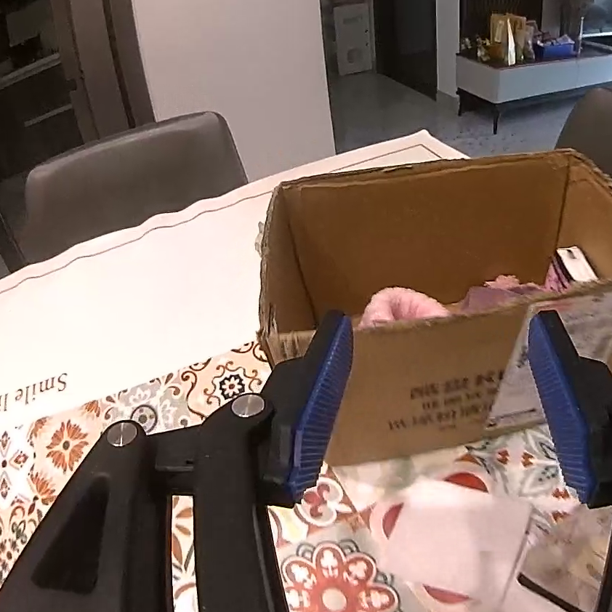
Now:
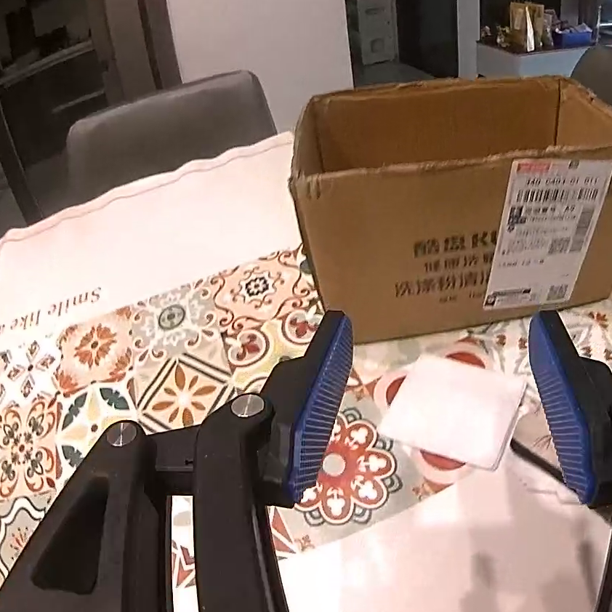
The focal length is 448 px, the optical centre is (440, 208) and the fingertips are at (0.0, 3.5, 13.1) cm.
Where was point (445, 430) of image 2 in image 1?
[447, 560]
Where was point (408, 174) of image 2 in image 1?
[402, 330]
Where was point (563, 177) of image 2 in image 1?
[585, 312]
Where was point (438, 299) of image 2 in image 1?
[436, 428]
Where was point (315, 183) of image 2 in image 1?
[290, 342]
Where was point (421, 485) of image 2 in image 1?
out of view
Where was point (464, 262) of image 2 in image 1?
[466, 398]
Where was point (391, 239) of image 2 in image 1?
[384, 389]
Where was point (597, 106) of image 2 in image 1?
out of view
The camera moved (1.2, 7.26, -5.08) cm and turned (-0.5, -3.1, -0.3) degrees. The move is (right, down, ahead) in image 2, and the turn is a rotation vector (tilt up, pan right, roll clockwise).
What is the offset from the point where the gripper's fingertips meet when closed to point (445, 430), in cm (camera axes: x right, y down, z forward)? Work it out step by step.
In image 1: (447, 560)
Lens distortion: too large to triangulate
Depth: about 26.1 cm
Right of the camera: about 0.3 cm
Down from the camera: about 14.1 cm
From the fingertips = (right, down, depth) - fingertips = (0.3, 14.1, 26.1) - (0.0, 3.5, 13.1) = (0.3, 10.6, 13.0) cm
Would the fingertips close on that exact spot? no
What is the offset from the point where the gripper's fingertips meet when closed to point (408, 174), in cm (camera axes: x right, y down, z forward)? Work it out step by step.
In image 1: (402, 330)
Lens distortion: small
Corrected for the turn = (402, 330) rotated by (0.5, 3.1, 0.3) degrees = (426, 325)
Shift in y = 325 - 174 = 151 px
Pixels from centre = 325 - 208 = 117 px
Depth = (focal length * move down - pixels from centre * move ahead) / shift = (448 * 7.26 - 117 * (-5.08)) / 151 = (3252.48 - (-594.36)) / 151 = 3846.84 / 151 = 25.5 cm
Right of the camera = (x - centre x) * depth / focal length = (408 - 440) * 25.5 / 448 = -1.8 cm
Down from the camera = (y - centre y) * depth / focal length = (174 - 208) * 25.5 / 448 = -1.9 cm
From the fingertips = (right, down, depth) - fingertips = (-1.8, -1.9, 25.5) - (0.0, 3.5, 13.1) = (-1.8, -5.4, 12.4) cm
Would the fingertips close on that exact spot? no
